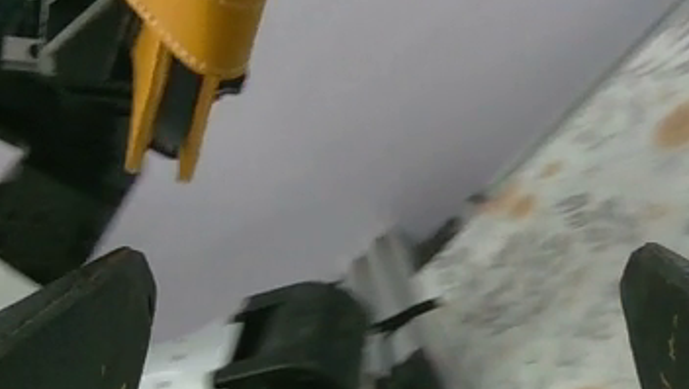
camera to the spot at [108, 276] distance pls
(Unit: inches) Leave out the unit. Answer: 5
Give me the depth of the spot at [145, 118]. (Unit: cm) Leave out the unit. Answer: 21
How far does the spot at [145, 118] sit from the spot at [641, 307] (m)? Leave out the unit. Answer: 0.12
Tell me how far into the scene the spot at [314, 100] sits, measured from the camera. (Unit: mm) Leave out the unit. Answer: 754
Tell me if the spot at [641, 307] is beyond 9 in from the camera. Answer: Nope.
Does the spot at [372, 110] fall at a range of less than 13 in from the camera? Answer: Nope.
